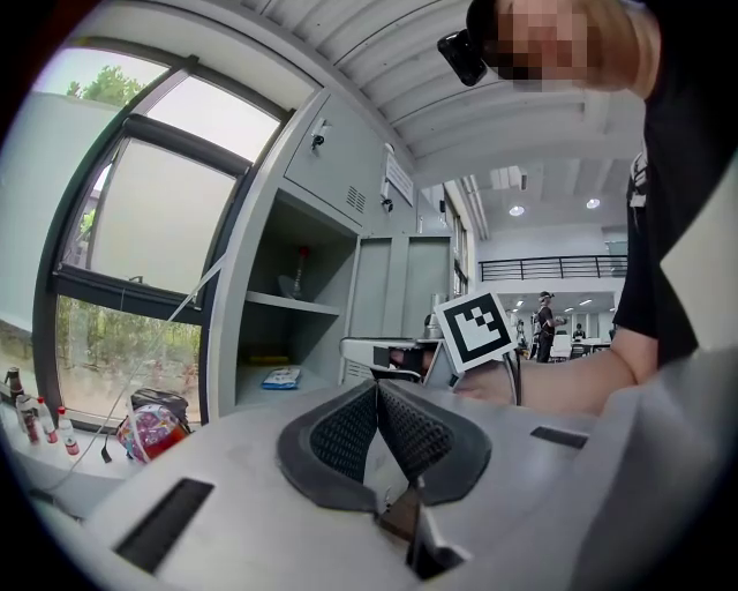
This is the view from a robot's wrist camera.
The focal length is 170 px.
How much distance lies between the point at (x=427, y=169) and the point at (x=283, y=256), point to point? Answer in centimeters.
173.8 cm
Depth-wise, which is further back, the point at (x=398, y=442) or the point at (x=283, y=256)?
the point at (x=283, y=256)
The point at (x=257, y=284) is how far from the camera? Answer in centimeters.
56.6 cm
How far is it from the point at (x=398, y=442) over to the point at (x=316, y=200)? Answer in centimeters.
43.7 cm
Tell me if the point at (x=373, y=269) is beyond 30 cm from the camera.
yes
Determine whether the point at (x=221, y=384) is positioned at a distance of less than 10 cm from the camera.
no
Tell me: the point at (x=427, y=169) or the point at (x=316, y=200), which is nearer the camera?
the point at (x=316, y=200)
